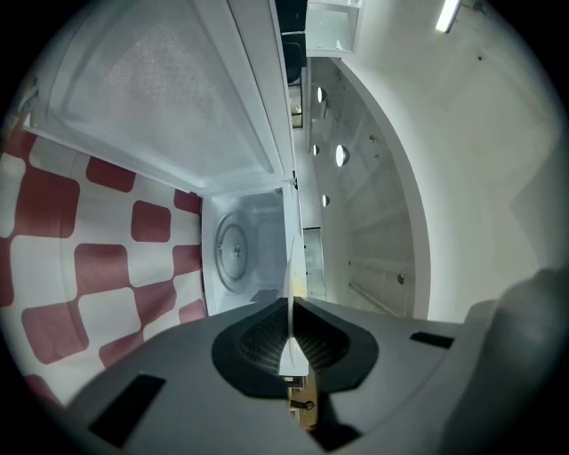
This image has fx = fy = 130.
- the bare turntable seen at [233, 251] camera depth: 0.384 m
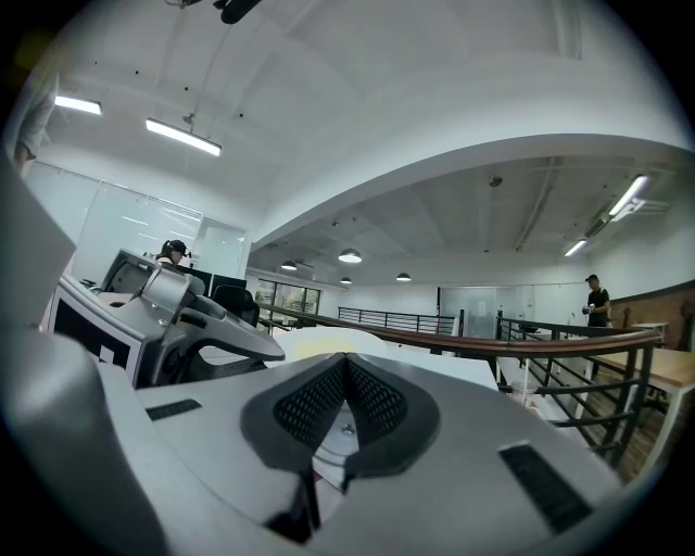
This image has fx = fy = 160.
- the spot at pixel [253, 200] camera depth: 3.033 m
